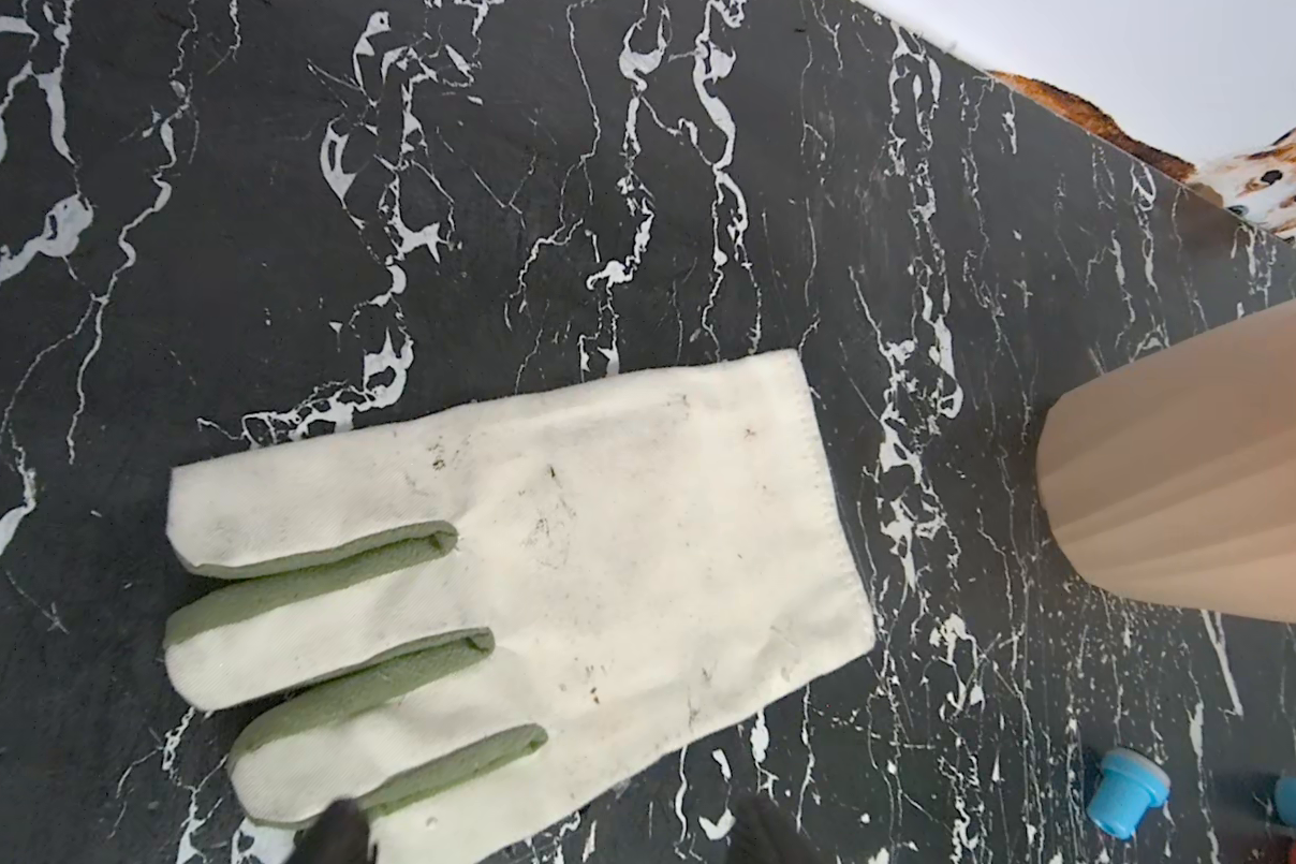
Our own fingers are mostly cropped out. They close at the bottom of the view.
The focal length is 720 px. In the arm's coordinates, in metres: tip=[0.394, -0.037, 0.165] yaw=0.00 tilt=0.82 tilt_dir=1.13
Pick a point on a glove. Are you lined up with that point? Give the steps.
Glove: pixel (541, 582)
Spot straight below the gripper: (367, 719)
Offset right in the picture: about 0.057 m
Offset up in the picture: about 0.040 m
Picture right, in the arm's axes = (cos(yaw), sin(yaw)) = (cos(0.00), sin(0.00)) = (1.000, 0.000)
Picture up, in the arm's axes = (-sin(yaw), cos(yaw)) = (0.000, 1.000)
Move = offset right * picture right + offset up * picture up = 0.057 * (1.000, 0.000) + 0.040 * (0.000, 1.000) = (0.057, 0.040) m
New position = tip + move = (0.394, -0.037) + (0.057, 0.040) = (0.451, 0.003) m
Distance to move = sqrt(0.057^2 + 0.040^2) = 0.070 m
Lined up (within 0.02 m)? 0.070 >= 0.02, so no
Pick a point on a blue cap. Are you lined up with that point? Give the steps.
Blue cap: pixel (1134, 782)
Spot straight below the gripper: (367, 719)
Offset right in the picture: about 0.361 m
Offset up in the picture: about -0.042 m
Picture right, in the arm's axes = (cos(yaw), sin(yaw)) = (cos(0.00), sin(0.00)) = (1.000, 0.000)
Picture up, in the arm's axes = (-sin(yaw), cos(yaw)) = (0.000, 1.000)
Move = offset right * picture right + offset up * picture up = 0.361 * (1.000, 0.000) + (-0.042) * (0.000, 1.000) = (0.361, -0.042) m
New position = tip + move = (0.394, -0.037) + (0.361, -0.042) = (0.755, -0.079) m
Distance to move = sqrt(0.361^2 + (-0.042)^2) = 0.363 m
Lined up (within 0.02 m)? 0.363 >= 0.02, so no
